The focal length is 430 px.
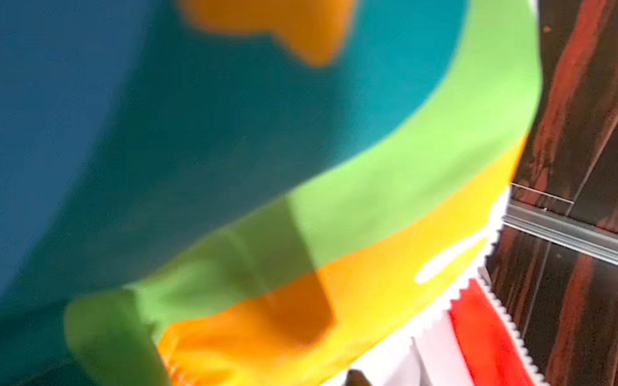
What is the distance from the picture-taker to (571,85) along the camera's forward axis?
0.565 m

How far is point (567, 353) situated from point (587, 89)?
1.242 ft

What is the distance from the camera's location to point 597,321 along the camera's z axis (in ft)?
2.421

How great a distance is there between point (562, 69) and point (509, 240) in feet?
1.138

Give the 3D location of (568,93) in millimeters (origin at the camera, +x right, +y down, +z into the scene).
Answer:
(315, -119, 577)

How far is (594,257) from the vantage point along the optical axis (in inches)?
30.87

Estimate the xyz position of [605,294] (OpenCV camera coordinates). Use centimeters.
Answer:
(44.9, 14.1, 75.5)

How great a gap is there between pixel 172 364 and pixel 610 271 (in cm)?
84.7

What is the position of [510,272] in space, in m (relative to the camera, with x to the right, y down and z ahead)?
(0.328, 0.120, 0.791)

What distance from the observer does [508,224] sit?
2.717 ft

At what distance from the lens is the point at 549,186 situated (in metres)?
0.743

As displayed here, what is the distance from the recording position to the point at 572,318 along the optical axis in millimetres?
745

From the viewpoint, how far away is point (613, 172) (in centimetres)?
65.4

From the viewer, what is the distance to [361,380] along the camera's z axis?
95 millimetres

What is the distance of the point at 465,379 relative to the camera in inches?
9.23
